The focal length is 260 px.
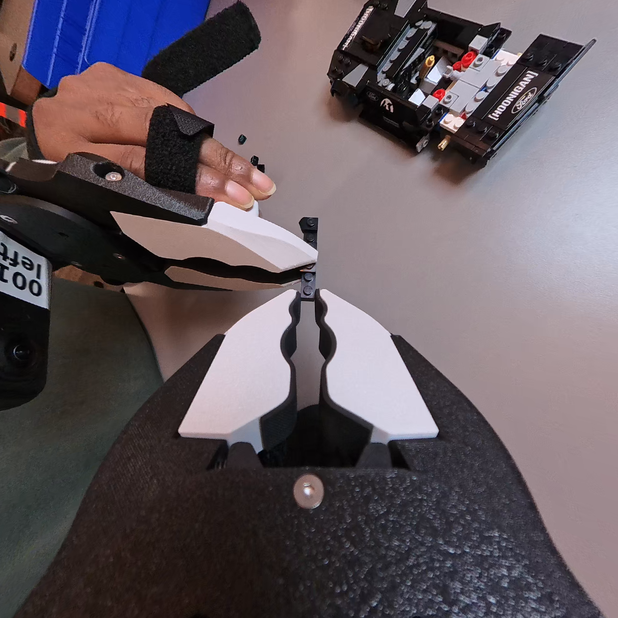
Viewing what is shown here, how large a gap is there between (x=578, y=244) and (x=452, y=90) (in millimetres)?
124

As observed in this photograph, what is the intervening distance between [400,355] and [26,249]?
19.1cm

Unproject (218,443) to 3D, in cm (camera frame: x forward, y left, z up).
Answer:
(6.2, 2.2, -3.2)

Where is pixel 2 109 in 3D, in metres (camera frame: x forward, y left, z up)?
(1.520, 1.795, 1.167)

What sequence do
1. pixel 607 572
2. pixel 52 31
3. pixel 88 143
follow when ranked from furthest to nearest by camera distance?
pixel 52 31, pixel 607 572, pixel 88 143

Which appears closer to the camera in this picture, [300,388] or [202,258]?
[202,258]

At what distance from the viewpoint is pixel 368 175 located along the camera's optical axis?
21.7cm

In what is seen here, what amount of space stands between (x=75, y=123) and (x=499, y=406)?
27.2 cm

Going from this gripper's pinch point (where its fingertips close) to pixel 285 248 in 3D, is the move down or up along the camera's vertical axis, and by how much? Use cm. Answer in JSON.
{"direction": "up", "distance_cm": 2.1}

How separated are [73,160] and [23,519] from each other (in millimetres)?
258

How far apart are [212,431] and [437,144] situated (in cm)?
23.2

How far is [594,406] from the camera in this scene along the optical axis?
0.145 meters

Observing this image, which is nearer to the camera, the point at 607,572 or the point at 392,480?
the point at 392,480

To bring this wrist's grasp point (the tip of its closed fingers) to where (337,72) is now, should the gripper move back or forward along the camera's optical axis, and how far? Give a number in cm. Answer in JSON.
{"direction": "forward", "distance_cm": 5.9}

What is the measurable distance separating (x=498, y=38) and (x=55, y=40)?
1.825 feet

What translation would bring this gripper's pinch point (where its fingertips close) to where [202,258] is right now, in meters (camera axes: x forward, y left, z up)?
(0.004, 0.060, 0.021)

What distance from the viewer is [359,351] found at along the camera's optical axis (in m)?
0.088

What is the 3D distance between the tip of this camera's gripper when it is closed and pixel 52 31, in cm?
56.1

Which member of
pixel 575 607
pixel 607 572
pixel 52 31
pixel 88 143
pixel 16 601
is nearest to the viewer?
pixel 575 607

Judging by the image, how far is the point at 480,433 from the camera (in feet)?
0.207

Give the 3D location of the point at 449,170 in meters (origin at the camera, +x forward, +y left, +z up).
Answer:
(0.188, -0.102, 0.101)

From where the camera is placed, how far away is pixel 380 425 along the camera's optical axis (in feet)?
0.214

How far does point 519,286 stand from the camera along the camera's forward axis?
16.5 cm

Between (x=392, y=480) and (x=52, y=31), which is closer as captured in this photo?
(x=392, y=480)

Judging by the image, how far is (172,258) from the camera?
136 millimetres

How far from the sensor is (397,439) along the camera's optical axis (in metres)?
0.063

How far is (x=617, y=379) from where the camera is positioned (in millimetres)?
142
